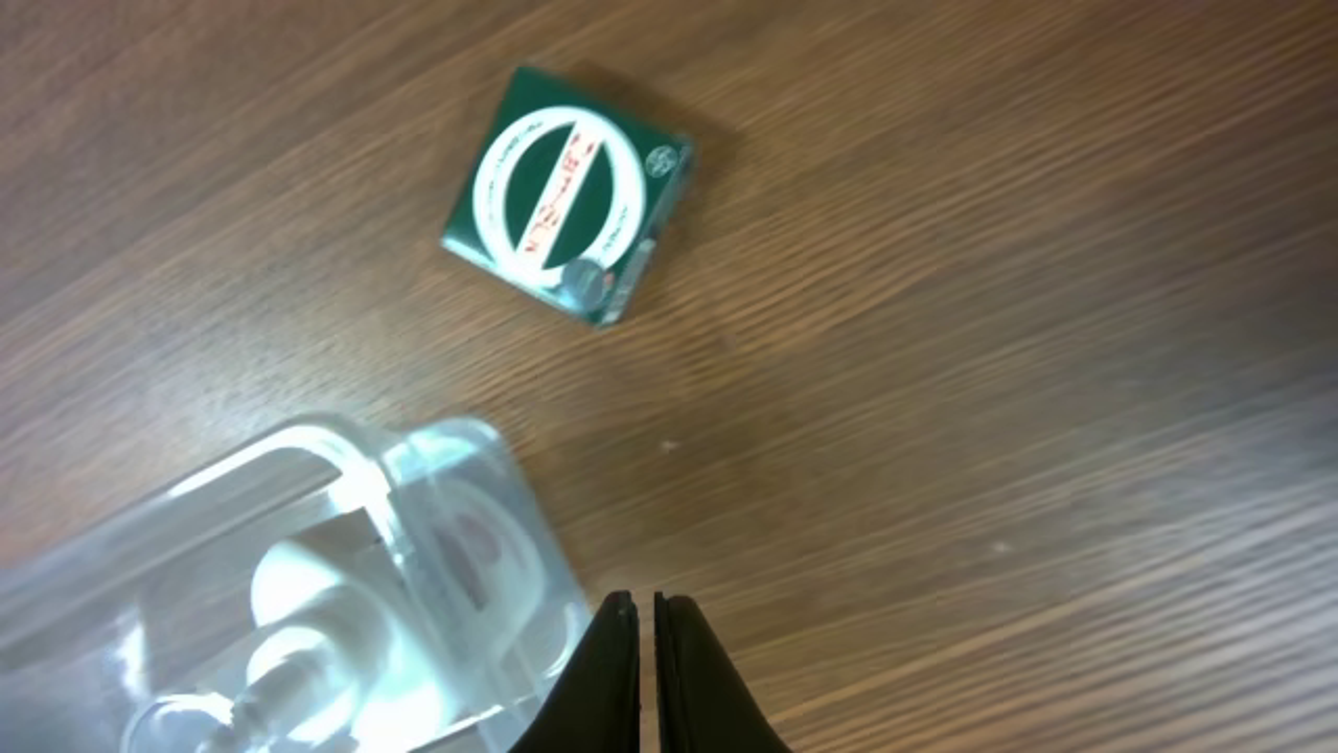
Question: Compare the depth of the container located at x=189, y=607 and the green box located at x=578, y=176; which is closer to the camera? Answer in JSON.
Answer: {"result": "green box"}

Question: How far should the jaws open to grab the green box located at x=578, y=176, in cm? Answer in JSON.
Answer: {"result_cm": 6.3}

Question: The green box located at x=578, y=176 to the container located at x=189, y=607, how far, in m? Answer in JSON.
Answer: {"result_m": 0.244}

